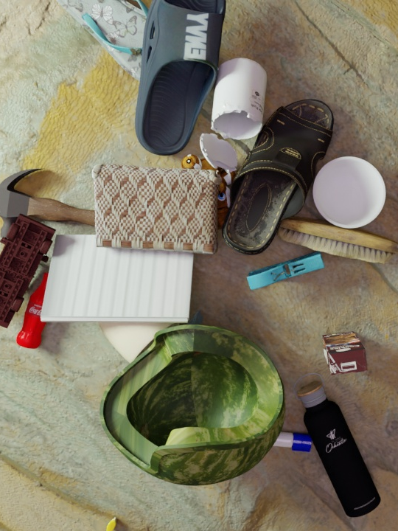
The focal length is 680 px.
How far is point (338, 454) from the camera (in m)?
1.032
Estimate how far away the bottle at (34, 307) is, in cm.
104.9
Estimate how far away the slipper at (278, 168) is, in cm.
100.0
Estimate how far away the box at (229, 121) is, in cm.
98.8
